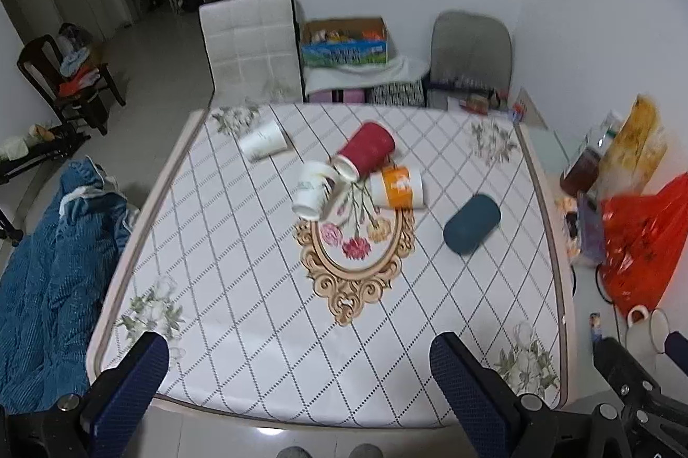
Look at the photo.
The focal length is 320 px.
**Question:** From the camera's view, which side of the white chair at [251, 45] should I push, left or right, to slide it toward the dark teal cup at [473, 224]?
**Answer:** left

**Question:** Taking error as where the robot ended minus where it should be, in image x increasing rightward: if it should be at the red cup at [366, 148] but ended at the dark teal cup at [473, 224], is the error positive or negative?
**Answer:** positive

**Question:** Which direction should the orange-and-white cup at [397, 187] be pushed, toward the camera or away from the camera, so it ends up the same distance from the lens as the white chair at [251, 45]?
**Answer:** away from the camera

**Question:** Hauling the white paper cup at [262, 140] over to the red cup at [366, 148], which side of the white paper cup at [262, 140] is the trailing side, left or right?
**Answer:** left

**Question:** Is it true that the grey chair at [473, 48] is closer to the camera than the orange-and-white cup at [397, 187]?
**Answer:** no

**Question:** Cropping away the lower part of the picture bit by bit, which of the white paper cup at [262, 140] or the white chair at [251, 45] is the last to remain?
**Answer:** the white chair

